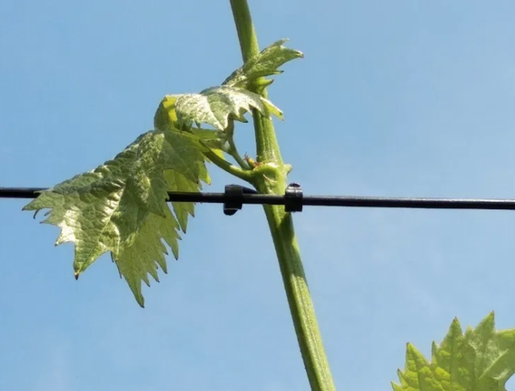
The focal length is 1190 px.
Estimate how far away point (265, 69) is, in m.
0.437
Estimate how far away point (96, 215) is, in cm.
40.8
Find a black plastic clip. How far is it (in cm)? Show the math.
Location: (235, 198)
Edge pixels: (224, 214), (244, 186)
Size in pixels = √((244 - 224)² + (214 - 186)²) = 34 px
Physical size ≈ 1.2 cm
Distance from the camera = focal length × physical size / size in pixels = 1190 × 1.2 / 34 = 42.0 cm
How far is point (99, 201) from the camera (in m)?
0.411
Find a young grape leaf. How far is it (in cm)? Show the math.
Location: (128, 205)
Edge pixels: (73, 262), (199, 147)
Size in pixels = √((199 - 73)² + (262 - 147)²) = 171 px
Physical size ≈ 5.9 cm
Distance from the camera = focal length × physical size / size in pixels = 1190 × 5.9 / 171 = 41.1 cm
